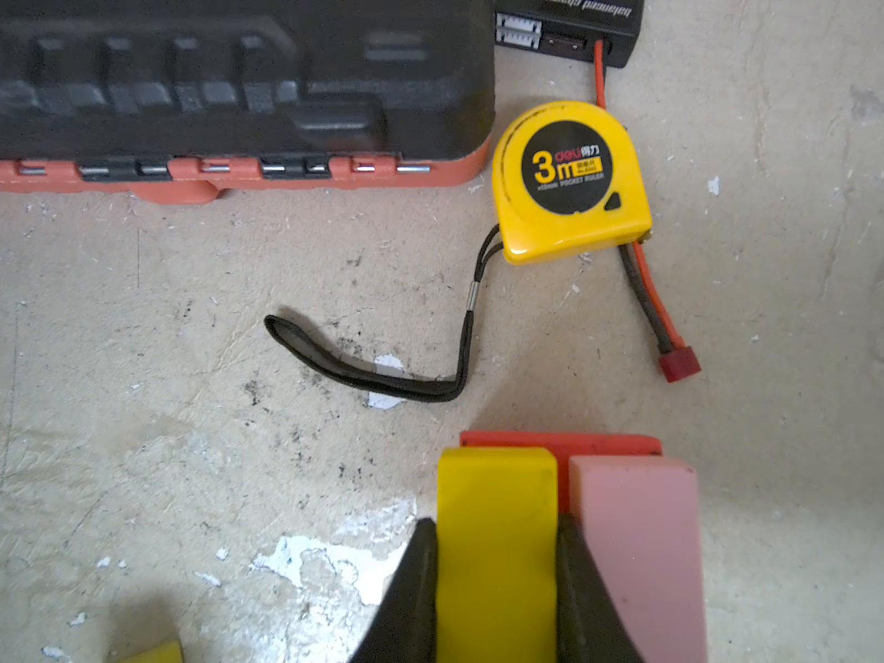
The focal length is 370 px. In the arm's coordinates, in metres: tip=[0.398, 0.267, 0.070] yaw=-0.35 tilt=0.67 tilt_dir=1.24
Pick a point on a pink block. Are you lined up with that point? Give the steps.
Pink block: pixel (633, 495)
Going straight down, the gripper lands at: (483, 542)
Error right in the image ≈ 0.037 m
Error up in the image ≈ 0.011 m
Image right, in the arm's axes = (cos(yaw), sin(yaw)) = (cos(-0.35), sin(-0.35)) = (0.939, -0.343)
Image up, in the arm's axes = (-sin(yaw), cos(yaw)) = (0.343, 0.939)
Move = error right * image right + error up * image up = 0.037 * (0.939, -0.343) + 0.011 * (0.343, 0.939) = (0.039, -0.002) m
Target = tip + move = (0.398, 0.267) + (0.039, -0.002) = (0.437, 0.265) m
Distance to move = sqrt(0.039^2 + (-0.002)^2) = 0.039 m
Lined up (within 0.02 m)? 0.039 >= 0.02, so no
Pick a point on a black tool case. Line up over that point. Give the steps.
Black tool case: pixel (147, 81)
Going straight down, the gripper lands at: (483, 542)
Error right in the image ≈ -0.101 m
Error up in the image ≈ 0.123 m
Image right, in the arm's axes = (cos(yaw), sin(yaw)) = (cos(-0.35), sin(-0.35)) = (0.939, -0.343)
Image up, in the arm's axes = (-sin(yaw), cos(yaw)) = (0.343, 0.939)
Move = error right * image right + error up * image up = -0.101 * (0.939, -0.343) + 0.123 * (0.343, 0.939) = (-0.053, 0.150) m
Target = tip + move = (0.398, 0.267) + (-0.053, 0.150) = (0.345, 0.417) m
Distance to move = sqrt((-0.053)^2 + 0.150^2) = 0.159 m
Lined up before moving (within 0.02 m)? 0.159 >= 0.02, so no
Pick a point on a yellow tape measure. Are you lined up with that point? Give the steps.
Yellow tape measure: pixel (567, 178)
Going straight down, the gripper lands at: (483, 542)
Error right in the image ≈ 0.032 m
Error up in the image ≈ 0.112 m
Image right, in the arm's axes = (cos(yaw), sin(yaw)) = (cos(-0.35), sin(-0.35)) = (0.939, -0.343)
Image up, in the arm's axes = (-sin(yaw), cos(yaw)) = (0.343, 0.939)
Move = error right * image right + error up * image up = 0.032 * (0.939, -0.343) + 0.112 * (0.343, 0.939) = (0.068, 0.094) m
Target = tip + move = (0.398, 0.267) + (0.068, 0.094) = (0.466, 0.361) m
Distance to move = sqrt(0.068^2 + 0.094^2) = 0.116 m
Lined up (within 0.02 m)? 0.116 >= 0.02, so no
